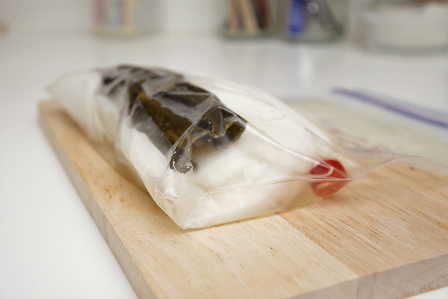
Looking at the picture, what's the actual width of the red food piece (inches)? 0.8 in
